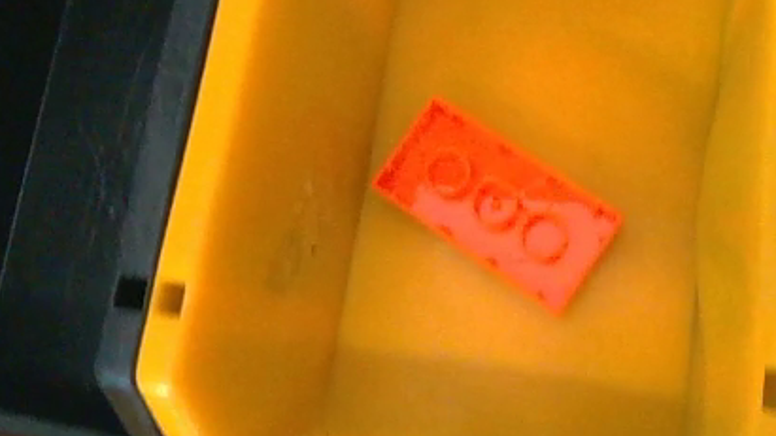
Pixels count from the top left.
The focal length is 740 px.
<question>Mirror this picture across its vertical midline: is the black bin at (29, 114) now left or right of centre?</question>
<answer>right</answer>
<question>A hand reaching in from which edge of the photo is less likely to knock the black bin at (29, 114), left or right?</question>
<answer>right</answer>
